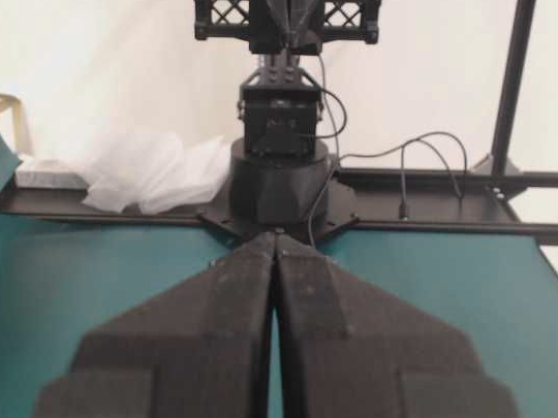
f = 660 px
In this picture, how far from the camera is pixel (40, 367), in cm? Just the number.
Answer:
51.2
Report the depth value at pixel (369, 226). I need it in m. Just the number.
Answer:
0.730
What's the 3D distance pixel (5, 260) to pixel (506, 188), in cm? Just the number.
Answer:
63.2
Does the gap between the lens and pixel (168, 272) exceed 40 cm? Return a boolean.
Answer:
true
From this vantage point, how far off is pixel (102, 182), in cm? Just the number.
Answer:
81.8
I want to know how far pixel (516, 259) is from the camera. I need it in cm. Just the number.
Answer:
67.2
